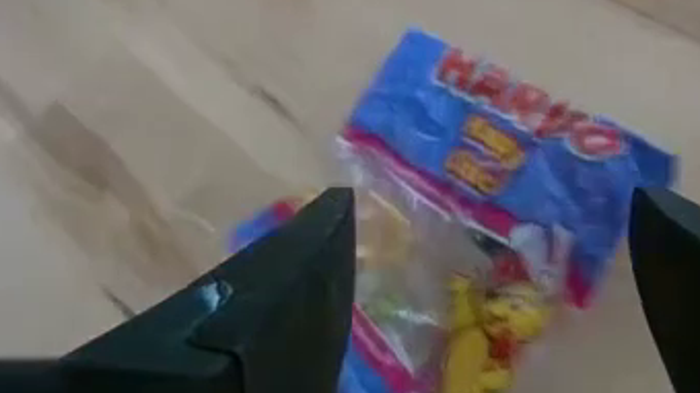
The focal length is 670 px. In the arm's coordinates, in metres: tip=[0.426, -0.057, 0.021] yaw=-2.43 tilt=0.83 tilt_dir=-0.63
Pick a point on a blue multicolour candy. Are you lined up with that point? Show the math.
Blue multicolour candy: pixel (482, 227)
Going straight down, the gripper lands at: (527, 245)
Error right in the image ≈ -0.008 m
Error up in the image ≈ 0.004 m
Image right, in the arm's axes = (cos(yaw), sin(yaw)) = (cos(-2.43), sin(-2.43)) = (-0.757, -0.653)
Image up, in the arm's axes = (-sin(yaw), cos(yaw)) = (0.653, -0.757)
Move = error right · image right + error up · image up = -0.008 · (-0.757, -0.653) + 0.004 · (0.653, -0.757) = (0.009, 0.002) m
New position = tip + move = (0.426, -0.057) + (0.009, 0.002) = (0.435, -0.055) m
Distance to move = √(0.009² + 0.002²) = 0.009 m
Lined up (within 0.02 m)? 0.009 < 0.02, so yes
